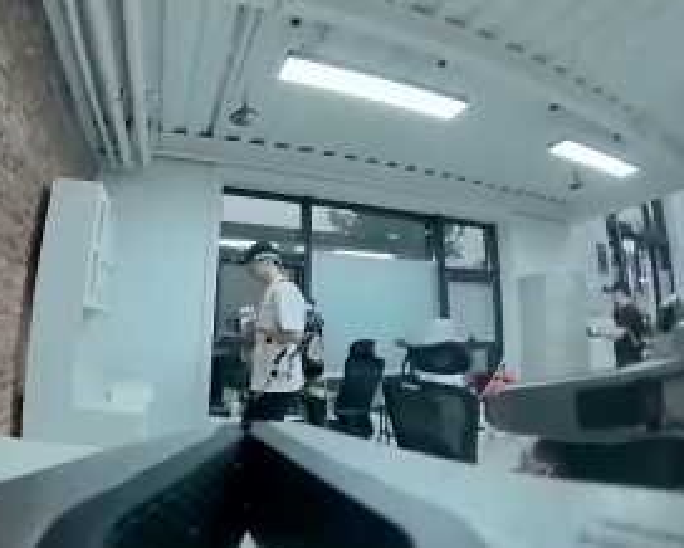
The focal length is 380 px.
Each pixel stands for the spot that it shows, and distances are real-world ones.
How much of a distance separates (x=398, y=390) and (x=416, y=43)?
66.58 inches

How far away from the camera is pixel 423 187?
3.965m

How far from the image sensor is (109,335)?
2.511 m

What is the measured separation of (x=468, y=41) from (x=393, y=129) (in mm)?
1217

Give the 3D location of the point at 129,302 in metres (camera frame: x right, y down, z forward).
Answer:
(-1.617, 0.259, 2.623)

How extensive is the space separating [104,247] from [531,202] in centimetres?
469.9

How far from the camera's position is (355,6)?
1629mm

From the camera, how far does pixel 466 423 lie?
133.1cm

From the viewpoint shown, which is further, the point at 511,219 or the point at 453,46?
the point at 511,219

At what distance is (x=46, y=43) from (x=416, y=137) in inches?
112.60

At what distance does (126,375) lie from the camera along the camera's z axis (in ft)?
8.345

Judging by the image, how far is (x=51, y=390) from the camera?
1381 mm

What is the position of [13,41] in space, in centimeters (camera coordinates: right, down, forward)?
(-116.6, -86.4, 89.0)

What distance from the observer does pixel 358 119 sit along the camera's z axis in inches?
115.78

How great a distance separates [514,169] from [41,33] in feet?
13.748

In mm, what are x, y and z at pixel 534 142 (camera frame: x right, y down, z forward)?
(1797, -1144, 3340)

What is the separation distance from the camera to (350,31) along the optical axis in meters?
1.967

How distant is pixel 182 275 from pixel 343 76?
1970 millimetres

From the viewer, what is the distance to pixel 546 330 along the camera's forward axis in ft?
13.181

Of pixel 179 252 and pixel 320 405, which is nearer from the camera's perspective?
pixel 320 405

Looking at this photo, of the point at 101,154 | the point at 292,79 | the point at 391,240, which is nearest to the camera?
the point at 292,79

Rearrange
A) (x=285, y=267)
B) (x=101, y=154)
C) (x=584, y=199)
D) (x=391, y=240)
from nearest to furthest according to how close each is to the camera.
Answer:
1. (x=101, y=154)
2. (x=285, y=267)
3. (x=391, y=240)
4. (x=584, y=199)

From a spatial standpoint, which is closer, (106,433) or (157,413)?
(106,433)
